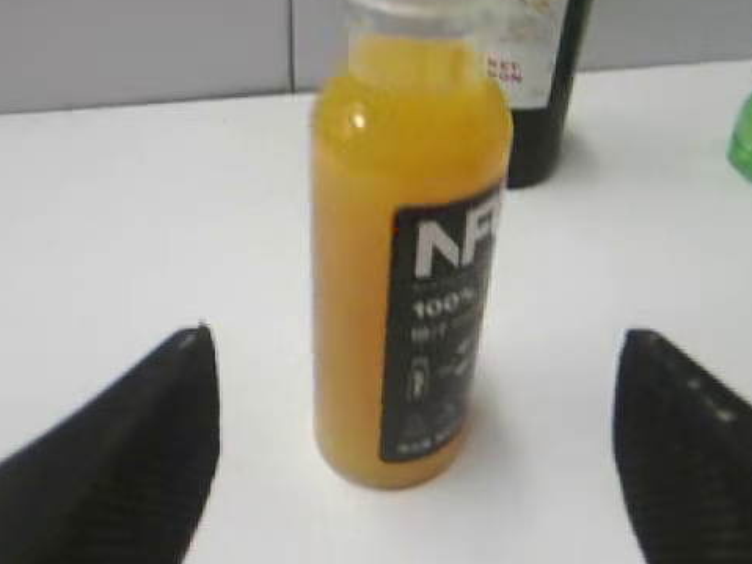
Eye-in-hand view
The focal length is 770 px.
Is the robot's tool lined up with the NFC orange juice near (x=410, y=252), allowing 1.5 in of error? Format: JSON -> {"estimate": true}
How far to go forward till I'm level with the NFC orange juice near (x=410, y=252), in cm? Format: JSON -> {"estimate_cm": 8.1}
